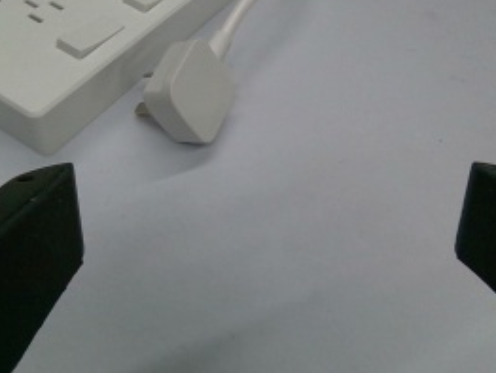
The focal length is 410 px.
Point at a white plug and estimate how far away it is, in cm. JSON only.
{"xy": [190, 86], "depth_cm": 16.9}
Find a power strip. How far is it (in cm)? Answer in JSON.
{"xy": [35, 40], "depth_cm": 17.7}
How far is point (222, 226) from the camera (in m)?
0.17
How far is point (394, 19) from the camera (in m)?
0.28
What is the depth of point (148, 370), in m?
0.14
